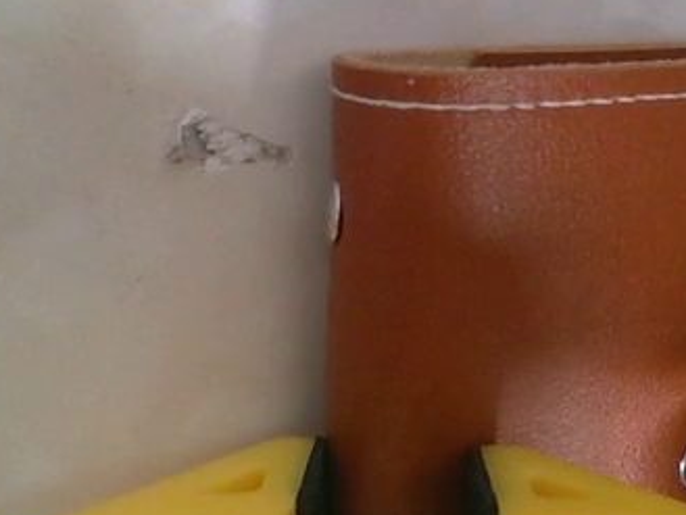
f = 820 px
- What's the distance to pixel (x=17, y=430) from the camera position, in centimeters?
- 8.3cm
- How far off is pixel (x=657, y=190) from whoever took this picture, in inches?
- 3.4in
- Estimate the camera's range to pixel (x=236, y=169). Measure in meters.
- 0.083m
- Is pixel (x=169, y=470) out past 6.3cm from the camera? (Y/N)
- Y
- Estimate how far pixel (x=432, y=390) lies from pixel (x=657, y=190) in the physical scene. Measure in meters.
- 0.032m
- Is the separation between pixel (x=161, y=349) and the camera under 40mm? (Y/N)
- N
